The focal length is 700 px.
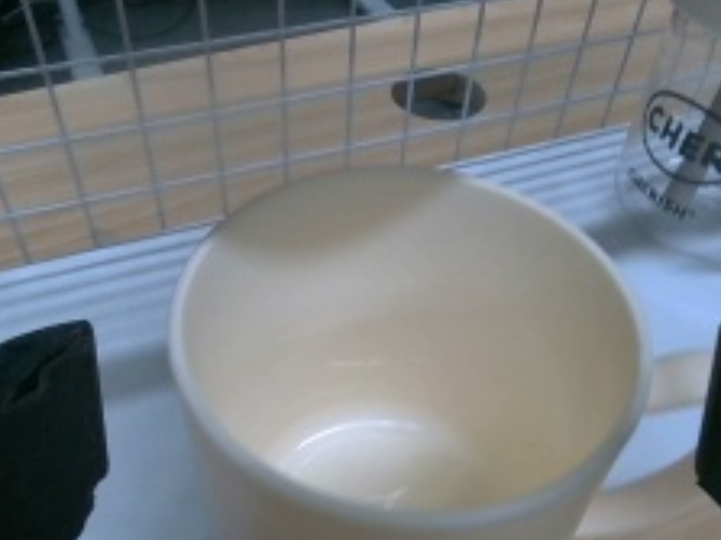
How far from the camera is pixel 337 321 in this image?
17.8 centimetres

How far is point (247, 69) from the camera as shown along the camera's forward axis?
1.233ft

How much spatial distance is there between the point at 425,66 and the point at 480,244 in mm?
242

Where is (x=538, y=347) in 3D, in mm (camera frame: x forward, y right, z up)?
(165, 41, -18)

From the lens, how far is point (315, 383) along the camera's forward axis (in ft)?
0.608

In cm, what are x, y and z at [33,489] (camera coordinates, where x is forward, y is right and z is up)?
(7.6, -3.7, -2.5)

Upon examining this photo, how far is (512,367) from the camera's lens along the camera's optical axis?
17.4cm

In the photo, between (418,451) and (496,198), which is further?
(418,451)

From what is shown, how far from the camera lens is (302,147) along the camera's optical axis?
0.329 meters

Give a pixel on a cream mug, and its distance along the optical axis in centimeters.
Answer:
(405,460), 19.0 centimeters

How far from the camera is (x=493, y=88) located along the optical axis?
37.5cm

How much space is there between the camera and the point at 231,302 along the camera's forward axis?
0.154 m

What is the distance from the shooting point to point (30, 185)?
0.306 m

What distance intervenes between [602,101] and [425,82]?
0.089 metres

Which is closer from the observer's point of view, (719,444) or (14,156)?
(719,444)

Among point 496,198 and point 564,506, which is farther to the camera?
point 496,198

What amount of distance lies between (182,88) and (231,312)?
0.787 ft

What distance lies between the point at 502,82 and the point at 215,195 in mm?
172
